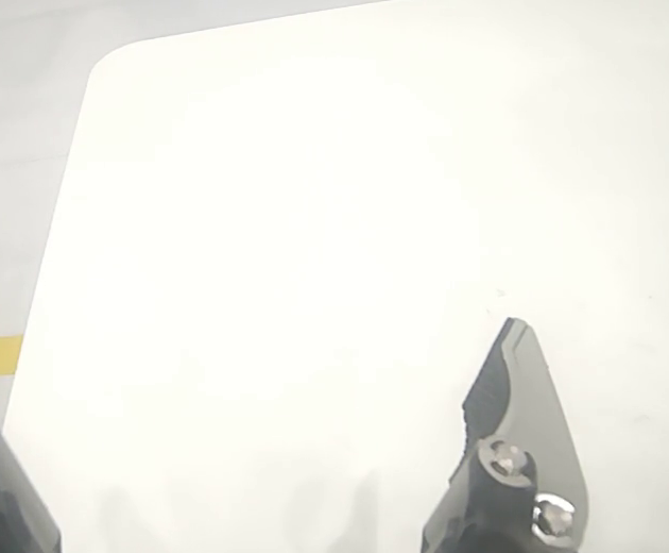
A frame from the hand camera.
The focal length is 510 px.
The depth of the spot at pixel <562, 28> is 0.49 metres.
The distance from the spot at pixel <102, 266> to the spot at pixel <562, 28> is 0.44 metres.
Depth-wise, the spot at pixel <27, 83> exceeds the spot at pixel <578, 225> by 1.42 metres.
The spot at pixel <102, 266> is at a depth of 0.34 metres.
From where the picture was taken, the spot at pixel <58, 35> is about 1.96 metres away.
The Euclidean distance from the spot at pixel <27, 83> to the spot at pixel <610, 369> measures 2.12 metres.
